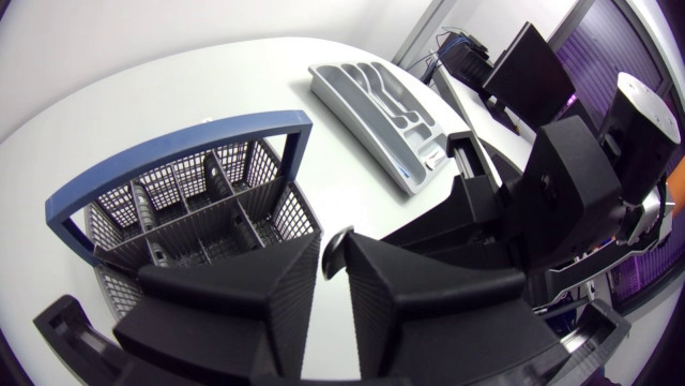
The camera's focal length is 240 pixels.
- closest to cam between point column 308, row 21 and point column 420, row 142? Format: JSON
- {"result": "point column 420, row 142"}
- How far is point column 363, row 133 from where the picture was taken in inches? Format: JSON
- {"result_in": 19.1}
- How far is point column 363, row 133 to point column 335, row 113 in inches? Format: JSON
- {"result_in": 3.3}
